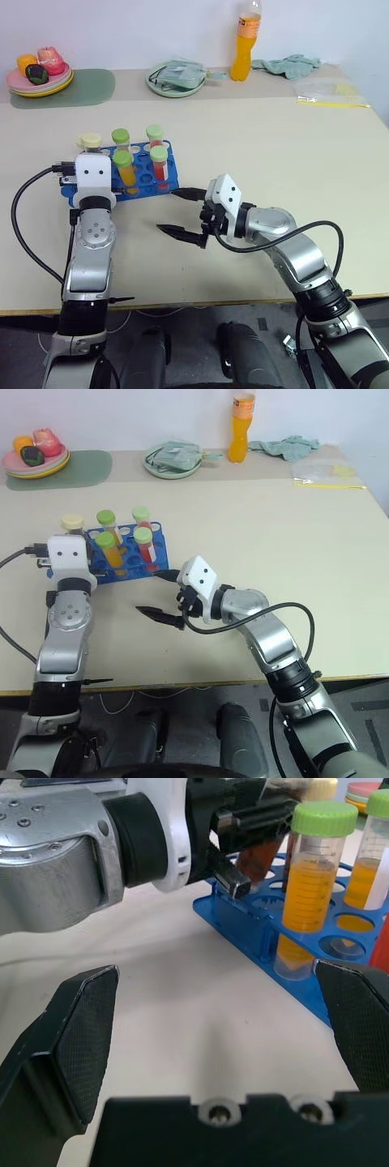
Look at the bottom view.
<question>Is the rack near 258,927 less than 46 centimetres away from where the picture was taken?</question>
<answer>Yes</answer>
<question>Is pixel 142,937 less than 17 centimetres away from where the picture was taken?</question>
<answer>No</answer>
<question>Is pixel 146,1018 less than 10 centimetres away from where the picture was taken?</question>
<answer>No</answer>
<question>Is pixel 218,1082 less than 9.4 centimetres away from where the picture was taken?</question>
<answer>No</answer>
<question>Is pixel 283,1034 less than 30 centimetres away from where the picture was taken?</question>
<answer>Yes</answer>
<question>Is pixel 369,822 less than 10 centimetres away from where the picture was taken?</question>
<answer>No</answer>
